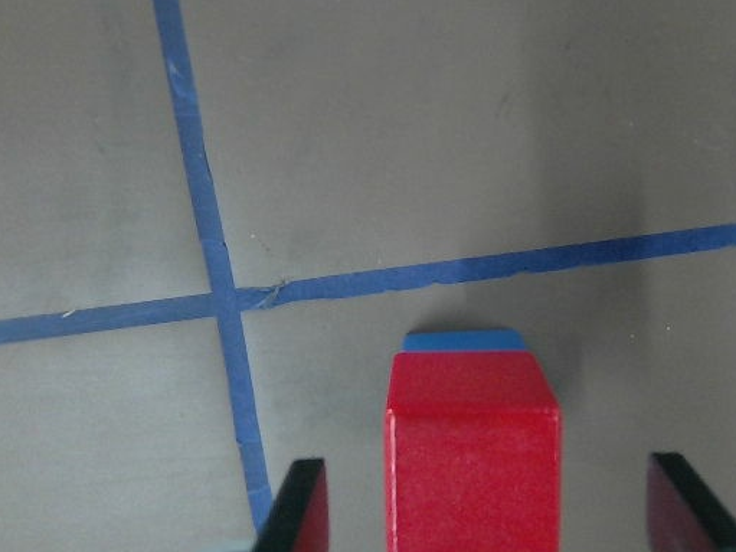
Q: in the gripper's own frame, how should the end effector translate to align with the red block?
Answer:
2 millimeters to the left; 5 millimeters up
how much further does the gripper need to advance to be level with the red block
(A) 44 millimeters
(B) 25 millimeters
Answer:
B
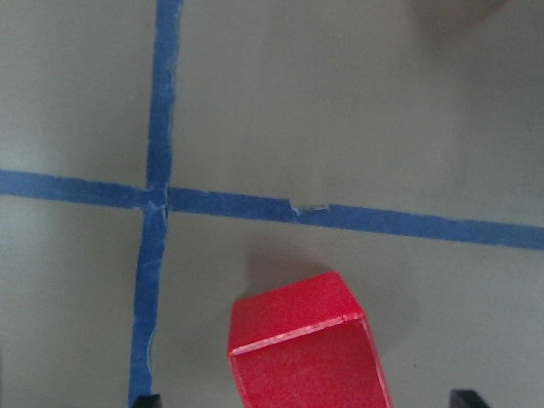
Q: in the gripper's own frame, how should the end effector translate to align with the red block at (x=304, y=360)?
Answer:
1 millimeter to the right; 15 millimeters up
